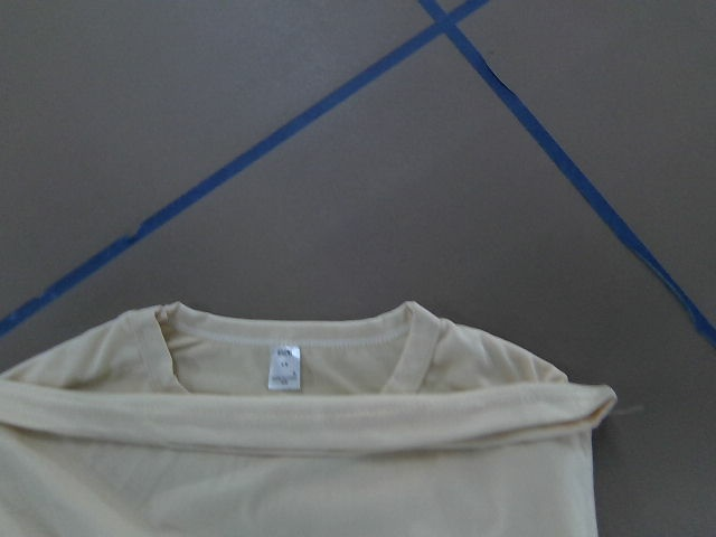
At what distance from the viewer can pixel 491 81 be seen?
354 mm

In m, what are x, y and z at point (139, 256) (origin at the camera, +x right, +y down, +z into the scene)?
(-0.149, -0.007, 0.351)

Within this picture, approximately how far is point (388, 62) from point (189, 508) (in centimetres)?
32.1

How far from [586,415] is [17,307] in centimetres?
37.5

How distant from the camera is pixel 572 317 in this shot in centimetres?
31.7

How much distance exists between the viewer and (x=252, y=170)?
357 millimetres

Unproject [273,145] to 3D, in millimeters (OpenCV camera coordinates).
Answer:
(-60, -84, 359)

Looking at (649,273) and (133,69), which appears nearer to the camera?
(649,273)

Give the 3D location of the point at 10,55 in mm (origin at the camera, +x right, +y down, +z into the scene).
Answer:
(-269, -163, 397)

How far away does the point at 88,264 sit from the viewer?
0.353 m

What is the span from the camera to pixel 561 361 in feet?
1.026

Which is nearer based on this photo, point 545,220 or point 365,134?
point 545,220

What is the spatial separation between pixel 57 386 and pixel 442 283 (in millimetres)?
258

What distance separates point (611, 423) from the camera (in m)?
0.302

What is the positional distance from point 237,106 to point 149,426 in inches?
8.80

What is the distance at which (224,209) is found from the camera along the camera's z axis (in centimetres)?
35.3

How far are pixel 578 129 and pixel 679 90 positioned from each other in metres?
0.071

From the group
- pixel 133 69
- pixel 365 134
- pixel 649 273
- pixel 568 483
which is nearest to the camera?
pixel 568 483

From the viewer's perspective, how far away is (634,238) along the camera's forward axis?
1.059ft

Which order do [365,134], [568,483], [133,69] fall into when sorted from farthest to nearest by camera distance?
[133,69] → [365,134] → [568,483]

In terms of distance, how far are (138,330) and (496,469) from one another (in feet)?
0.778

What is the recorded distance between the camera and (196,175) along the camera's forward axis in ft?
1.180

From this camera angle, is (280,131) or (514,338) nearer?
(514,338)
